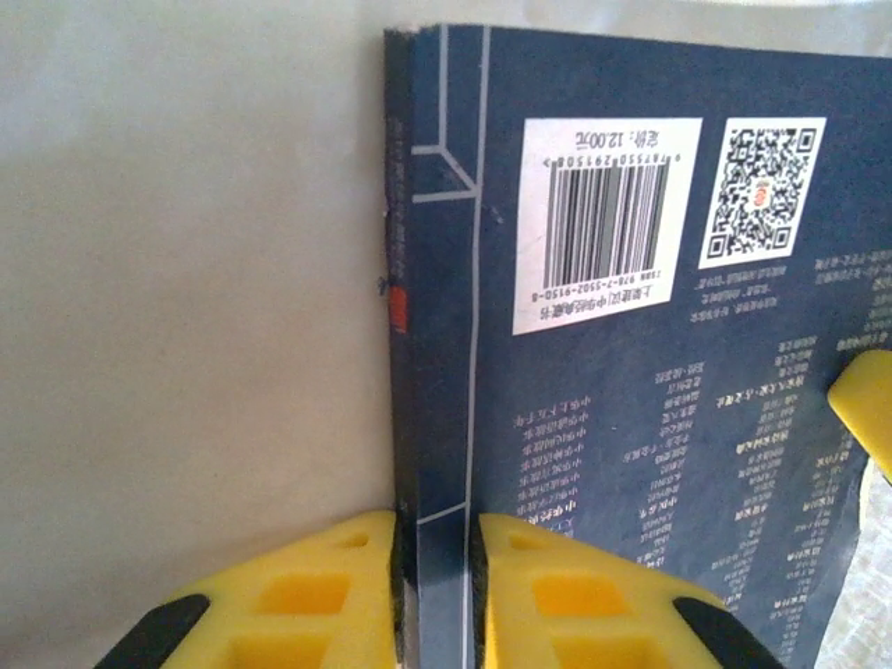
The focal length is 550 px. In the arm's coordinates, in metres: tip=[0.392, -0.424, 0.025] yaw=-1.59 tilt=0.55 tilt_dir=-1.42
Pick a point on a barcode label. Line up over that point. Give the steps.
Barcode label: pixel (593, 225)
Spot straight below the gripper: (441, 539)
Offset right in the image ≈ 0.021 m
Offset up in the image ≈ 0.052 m
Image right, in the arm's axes = (cos(yaw), sin(yaw)) = (cos(-1.59), sin(-1.59)) = (-0.019, -1.000)
Image up, in the arm's axes = (-sin(yaw), cos(yaw)) = (1.000, -0.019)
Move = offset right × image right + offset up × image up = 0.021 × (-0.019, -1.000) + 0.052 × (1.000, -0.019) = (0.052, -0.022) m
New position = tip + move = (0.392, -0.424) + (0.052, -0.022) = (0.444, -0.446) m
Distance to move = √(0.052² + (-0.022)²) = 0.056 m
Already lined up (within 0.02 m)? 0.056 ≥ 0.02, so no
